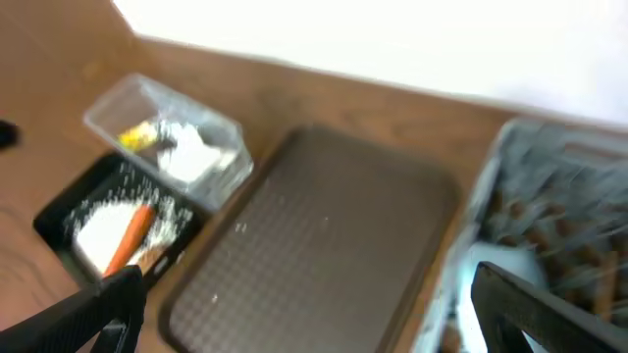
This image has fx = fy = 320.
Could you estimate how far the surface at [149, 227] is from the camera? 53 cm.
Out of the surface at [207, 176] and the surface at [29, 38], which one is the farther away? The surface at [29, 38].
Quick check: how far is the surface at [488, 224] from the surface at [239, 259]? 35 cm.
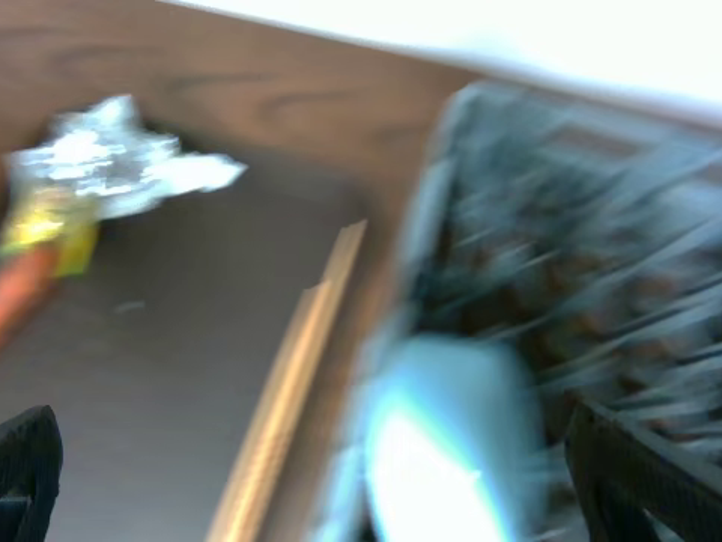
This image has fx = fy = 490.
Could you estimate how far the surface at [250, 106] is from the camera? 43 cm.
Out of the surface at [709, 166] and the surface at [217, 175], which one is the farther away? The surface at [217, 175].
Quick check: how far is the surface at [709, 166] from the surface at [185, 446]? 40 cm.
